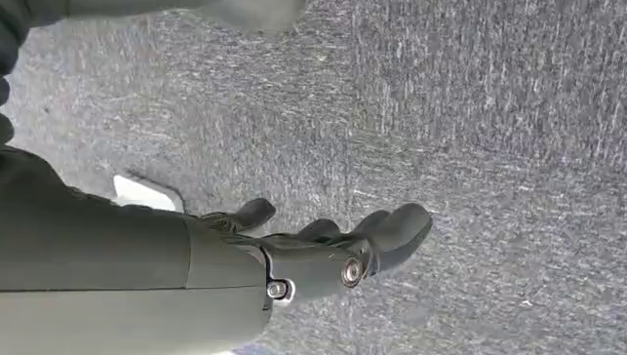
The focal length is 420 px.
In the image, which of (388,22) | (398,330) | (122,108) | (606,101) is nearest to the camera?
(606,101)

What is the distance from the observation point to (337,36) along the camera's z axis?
2.243ft

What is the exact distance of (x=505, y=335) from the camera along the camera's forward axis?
744 mm

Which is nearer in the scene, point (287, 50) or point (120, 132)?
point (287, 50)

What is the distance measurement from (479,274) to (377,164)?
0.838 ft

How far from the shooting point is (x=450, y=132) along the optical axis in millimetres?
643

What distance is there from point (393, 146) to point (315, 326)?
1.805 feet

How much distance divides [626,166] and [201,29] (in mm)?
760

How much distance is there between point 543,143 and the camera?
57.5 cm

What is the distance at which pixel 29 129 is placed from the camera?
151.0 cm

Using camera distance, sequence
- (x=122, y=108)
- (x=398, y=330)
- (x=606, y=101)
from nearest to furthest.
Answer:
(x=606, y=101)
(x=398, y=330)
(x=122, y=108)

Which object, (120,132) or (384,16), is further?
(120,132)

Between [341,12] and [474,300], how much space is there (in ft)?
1.79

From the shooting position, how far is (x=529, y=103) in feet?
1.85

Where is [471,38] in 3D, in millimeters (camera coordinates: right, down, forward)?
(216, -190, 571)

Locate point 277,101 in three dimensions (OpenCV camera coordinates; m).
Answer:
(-0.070, -0.146, 0.815)

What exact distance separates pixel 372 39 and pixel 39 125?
131.2 centimetres

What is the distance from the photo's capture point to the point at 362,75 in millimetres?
688

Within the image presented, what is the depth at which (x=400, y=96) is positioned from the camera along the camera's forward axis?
66.6cm

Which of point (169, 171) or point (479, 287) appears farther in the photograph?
point (169, 171)

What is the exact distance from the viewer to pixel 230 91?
34.37 inches

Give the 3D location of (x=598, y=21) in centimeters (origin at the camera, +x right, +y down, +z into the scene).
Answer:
(33.3, -18.2, 48.6)

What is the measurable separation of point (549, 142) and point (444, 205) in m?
0.19
